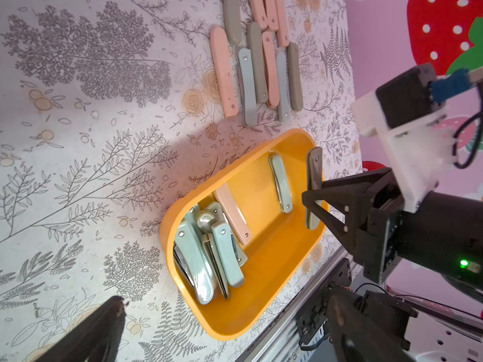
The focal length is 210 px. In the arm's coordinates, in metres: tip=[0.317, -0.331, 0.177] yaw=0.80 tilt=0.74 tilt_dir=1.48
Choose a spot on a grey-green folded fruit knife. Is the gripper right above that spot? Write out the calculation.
Grey-green folded fruit knife: pixel (314, 168)
Going straight down, the gripper lands at: (162, 246)
Error right in the image ≈ 0.160 m
Error up in the image ≈ 0.066 m
Image right, in the arm's axes = (cos(yaw), sin(yaw)) = (cos(0.80), sin(0.80)) = (0.697, 0.717)
Image up, in the arm's axes = (-sin(yaw), cos(yaw)) = (-0.717, 0.697)
Move = error right * image right + error up * image up = 0.160 * (0.697, 0.717) + 0.066 * (-0.717, 0.697) = (0.064, 0.161) m
New position = tip + move = (0.317, -0.331) + (0.064, 0.161) = (0.381, -0.170) m
Length of the move = sqrt(0.064^2 + 0.161^2) = 0.173 m
Lined up (within 0.02 m)? 0.173 >= 0.02, so no
